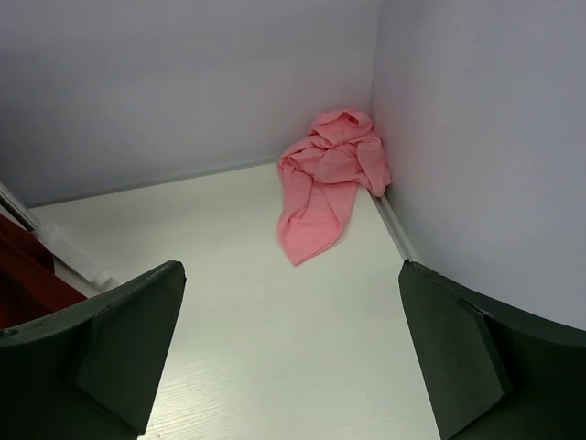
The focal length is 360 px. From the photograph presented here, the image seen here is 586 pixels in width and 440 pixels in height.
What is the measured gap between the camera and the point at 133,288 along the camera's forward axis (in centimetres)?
11.0

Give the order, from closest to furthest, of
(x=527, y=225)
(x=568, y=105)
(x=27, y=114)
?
1. (x=568, y=105)
2. (x=527, y=225)
3. (x=27, y=114)

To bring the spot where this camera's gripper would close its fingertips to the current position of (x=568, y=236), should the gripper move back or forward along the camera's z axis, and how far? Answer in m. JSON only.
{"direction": "forward", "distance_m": 0.192}

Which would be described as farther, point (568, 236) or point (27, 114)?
point (27, 114)

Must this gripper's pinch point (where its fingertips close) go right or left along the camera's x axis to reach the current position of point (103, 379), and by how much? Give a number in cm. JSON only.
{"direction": "left", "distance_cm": 4.6}

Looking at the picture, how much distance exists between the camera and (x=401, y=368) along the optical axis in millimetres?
485

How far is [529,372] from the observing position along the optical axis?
0.219 feet

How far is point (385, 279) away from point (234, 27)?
480mm

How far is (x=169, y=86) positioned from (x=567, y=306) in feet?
2.16

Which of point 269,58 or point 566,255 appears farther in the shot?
point 269,58

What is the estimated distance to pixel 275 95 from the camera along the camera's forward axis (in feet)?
2.30

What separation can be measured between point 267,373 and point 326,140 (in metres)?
0.45

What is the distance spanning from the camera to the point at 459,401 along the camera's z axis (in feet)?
0.31

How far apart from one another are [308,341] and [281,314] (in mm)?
58

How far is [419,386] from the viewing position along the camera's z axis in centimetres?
46.8

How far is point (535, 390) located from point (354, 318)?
0.49 metres

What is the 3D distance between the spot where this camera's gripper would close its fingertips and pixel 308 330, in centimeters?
40.6

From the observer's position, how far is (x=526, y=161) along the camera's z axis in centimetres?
37.4

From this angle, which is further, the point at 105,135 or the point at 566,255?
the point at 105,135

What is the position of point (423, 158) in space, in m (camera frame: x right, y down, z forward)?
(0.215, -0.097, 0.578)

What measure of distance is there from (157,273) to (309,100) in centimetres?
65.5

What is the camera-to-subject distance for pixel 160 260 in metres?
0.63

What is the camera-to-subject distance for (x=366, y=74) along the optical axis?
0.71 metres

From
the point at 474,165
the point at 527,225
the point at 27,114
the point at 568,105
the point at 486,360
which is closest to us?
the point at 486,360

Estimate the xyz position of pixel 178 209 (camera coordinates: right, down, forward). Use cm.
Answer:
(-21.8, -1.8, 70.5)

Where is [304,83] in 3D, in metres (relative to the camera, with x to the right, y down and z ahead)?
(0.028, -0.259, 0.693)

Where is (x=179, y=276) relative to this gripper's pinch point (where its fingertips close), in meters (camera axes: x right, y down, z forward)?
(-0.046, 0.003, 0.000)
